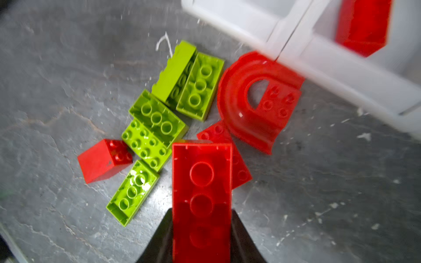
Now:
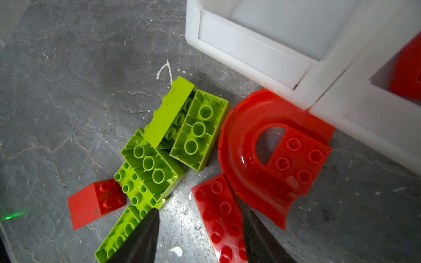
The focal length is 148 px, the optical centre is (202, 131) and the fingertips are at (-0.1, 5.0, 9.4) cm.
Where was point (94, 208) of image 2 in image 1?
[107, 161]
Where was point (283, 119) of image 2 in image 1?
[266, 74]
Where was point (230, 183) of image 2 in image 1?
[228, 126]
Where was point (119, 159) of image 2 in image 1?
[123, 124]
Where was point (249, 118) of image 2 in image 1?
[241, 75]
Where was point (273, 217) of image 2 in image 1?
[262, 148]
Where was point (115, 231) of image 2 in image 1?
[125, 186]
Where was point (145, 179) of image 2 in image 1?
[154, 131]
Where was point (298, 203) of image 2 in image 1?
[279, 140]
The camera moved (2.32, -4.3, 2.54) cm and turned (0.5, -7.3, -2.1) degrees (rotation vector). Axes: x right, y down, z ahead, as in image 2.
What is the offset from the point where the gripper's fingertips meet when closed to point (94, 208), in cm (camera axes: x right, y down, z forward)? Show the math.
Match in image 1: (107, 161)
Lens distortion: small
With the camera's turn undone = (107, 161) rotated by (-0.5, 7.3, 2.1) degrees = (131, 157)
Disparity in y = 157 - 208 = -51 px
Pixels from centre = 157 - 131 = 26 px
Depth = (focal length × move down - pixels from centre × move ahead) / disparity = (148 × (-4.3) - 26 × 2.54) / (-51) = (-636.4 - 66.04) / (-51) = -702.44 / (-51) = 13.8 cm
Right of the camera ≈ -10.0 cm
Down from the camera ≈ 6.8 cm
From the fingertips = (right, down, depth) - fingertips = (-10.0, 6.8, 13.8) - (-0.1, 5.0, 9.4) = (-9.9, 1.8, 4.4) cm
If I closed now, would that point be between the fingertips? no
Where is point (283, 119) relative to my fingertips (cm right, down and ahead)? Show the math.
Match in image 1: (266, 74)
Lens distortion: small
With the camera's turn undone = (266, 74) rotated by (-0.5, 7.3, 2.1) degrees = (292, 75)
Disparity in y = 75 - 119 = -44 px
Pixels from centre = 75 - 131 = -56 px
Depth = (focal length × move down - pixels from centre × move ahead) / disparity = (148 × (-4.3) - (-56) × 2.54) / (-44) = (-636.4 - (-142.24)) / (-44) = -494.16 / (-44) = 11.2 cm
Right of the camera = (x - centre x) × depth / focal length = (283 - 202) × 11.2 / 148 = 6.1 cm
Down from the camera = (y - centre y) × depth / focal length = (119 - 131) × 11.2 / 148 = -0.9 cm
From the fingertips = (right, down, depth) - fingertips = (6.1, -0.9, 11.2) - (-0.1, 5.0, 9.4) = (6.2, -5.9, 1.8) cm
If I closed now, would that point be between the fingertips? no
